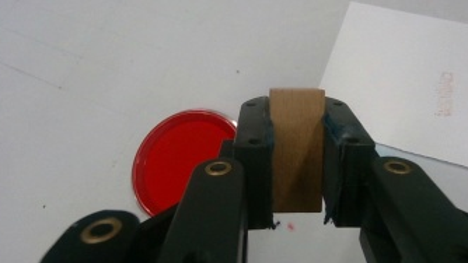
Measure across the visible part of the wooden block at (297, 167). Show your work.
Physical size: about 4.0 cm
Edge pixels: (297, 88), (297, 211)
Size in the image = 211 - 88 = 123 px
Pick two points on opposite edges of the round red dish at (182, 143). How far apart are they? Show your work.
Physical size: about 7.1 cm
Edge pixels: (137, 198), (211, 111)
Size in the image = sqrt((211 - 137)^2 + (198 - 111)^2) = 114 px
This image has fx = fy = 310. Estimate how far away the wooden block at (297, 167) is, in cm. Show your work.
Distance = focal length * physical size / size in the image = 310 * 4.0 / 123 = 10.1 cm
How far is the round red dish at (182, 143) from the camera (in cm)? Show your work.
Distance = focal length * physical size / size in the image = 310 * 7.1 / 114 = 19.3 cm
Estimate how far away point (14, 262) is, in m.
0.200
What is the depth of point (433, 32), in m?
0.212
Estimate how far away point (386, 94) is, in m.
0.203
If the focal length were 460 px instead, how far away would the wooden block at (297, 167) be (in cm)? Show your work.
Distance = focal length * physical size / size in the image = 460 * 4.0 / 123 = 15.0 cm
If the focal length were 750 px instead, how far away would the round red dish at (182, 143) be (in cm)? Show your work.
Distance = focal length * physical size / size in the image = 750 * 7.1 / 114 = 46.7 cm
